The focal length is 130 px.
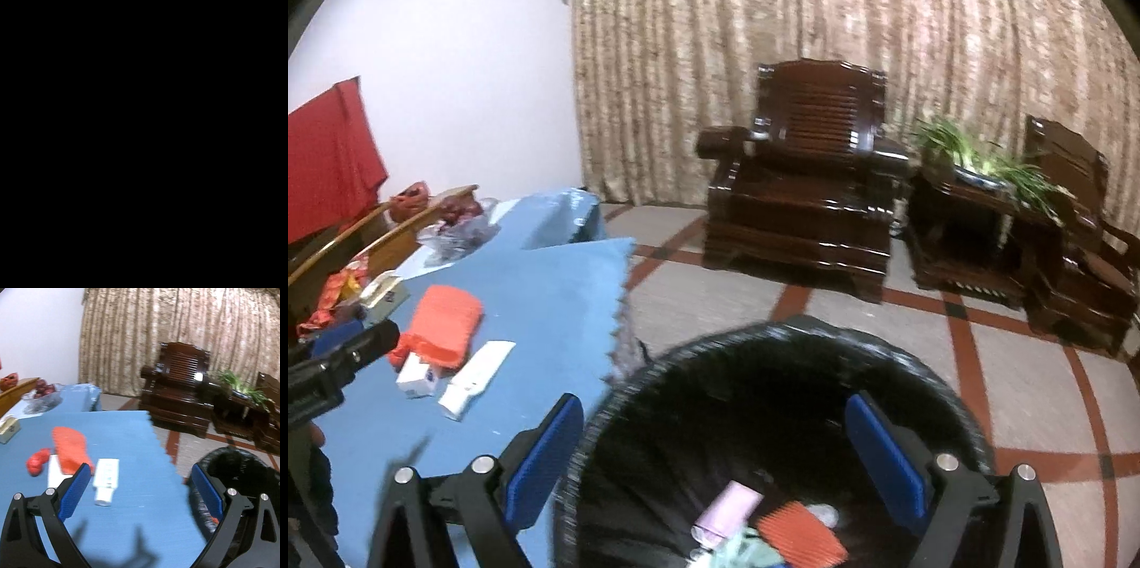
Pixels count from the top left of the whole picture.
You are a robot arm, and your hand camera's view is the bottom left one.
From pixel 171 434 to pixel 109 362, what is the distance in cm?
166.1

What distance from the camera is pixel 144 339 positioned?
1.79 meters

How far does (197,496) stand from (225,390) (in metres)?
1.66

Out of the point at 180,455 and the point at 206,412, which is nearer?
the point at 180,455

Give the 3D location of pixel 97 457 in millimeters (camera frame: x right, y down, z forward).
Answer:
(-116, 79, 341)

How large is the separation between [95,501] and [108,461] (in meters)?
0.12

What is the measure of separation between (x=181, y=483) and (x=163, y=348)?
181.7cm

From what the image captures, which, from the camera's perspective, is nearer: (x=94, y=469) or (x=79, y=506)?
(x=79, y=506)

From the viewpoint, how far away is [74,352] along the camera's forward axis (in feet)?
6.48

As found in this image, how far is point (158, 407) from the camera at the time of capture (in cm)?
137.0

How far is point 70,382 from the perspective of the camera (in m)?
2.18

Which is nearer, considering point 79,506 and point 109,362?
point 79,506

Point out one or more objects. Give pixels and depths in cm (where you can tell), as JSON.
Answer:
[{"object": "bin", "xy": [237, 467], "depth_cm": 33.9}, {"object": "red crumpled wrapper", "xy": [37, 462], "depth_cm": 24.8}, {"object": "white box", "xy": [56, 473], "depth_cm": 23.7}, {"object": "white tube", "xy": [106, 479], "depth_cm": 27.1}, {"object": "tissue box", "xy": [8, 428]}, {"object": "orange foam net sleeve", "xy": [69, 447]}]

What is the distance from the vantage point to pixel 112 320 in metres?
1.69

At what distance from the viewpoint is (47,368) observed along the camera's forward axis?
1.53m

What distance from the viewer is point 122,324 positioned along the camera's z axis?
5.605ft

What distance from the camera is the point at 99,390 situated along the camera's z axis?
102.8 cm

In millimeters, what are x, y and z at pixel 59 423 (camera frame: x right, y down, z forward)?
(-319, -17, 455)
